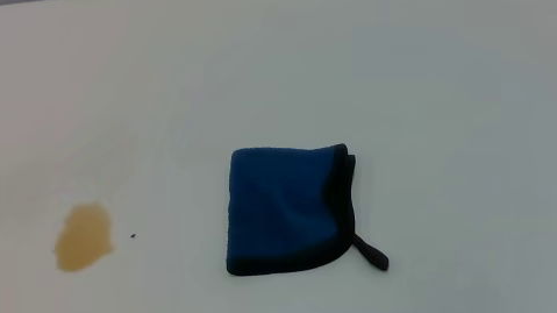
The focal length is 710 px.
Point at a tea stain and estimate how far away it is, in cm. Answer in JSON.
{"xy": [83, 237], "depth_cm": 60.5}
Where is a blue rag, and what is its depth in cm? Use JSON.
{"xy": [285, 212], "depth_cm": 59.7}
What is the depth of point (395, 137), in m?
0.644
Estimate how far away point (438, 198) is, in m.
0.601
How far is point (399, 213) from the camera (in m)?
0.595
